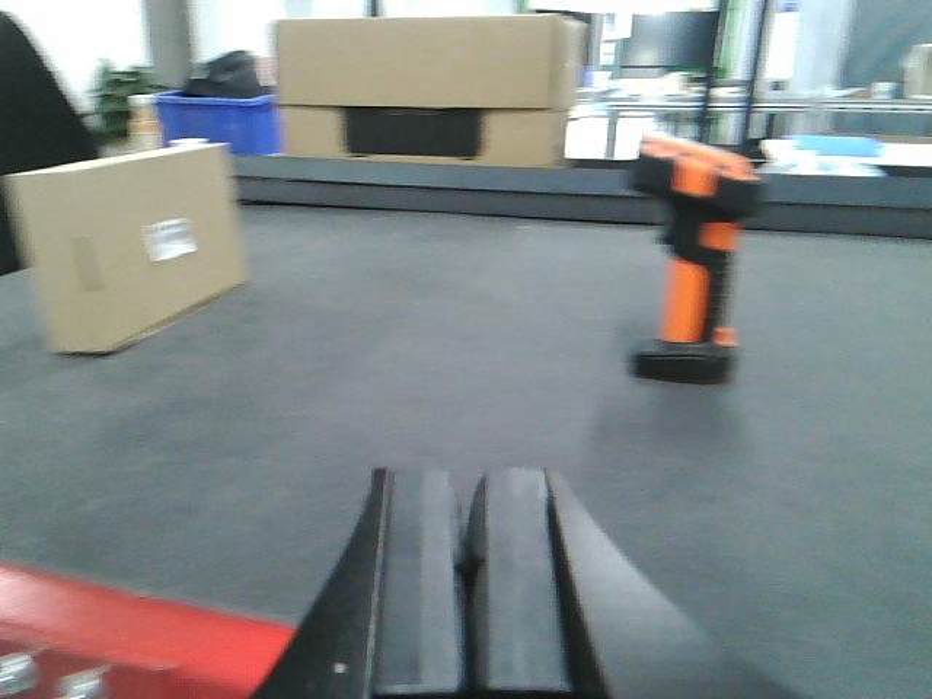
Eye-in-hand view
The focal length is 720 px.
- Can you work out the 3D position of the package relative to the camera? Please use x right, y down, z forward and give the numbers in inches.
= (-2.7, -14.9, 44.8)
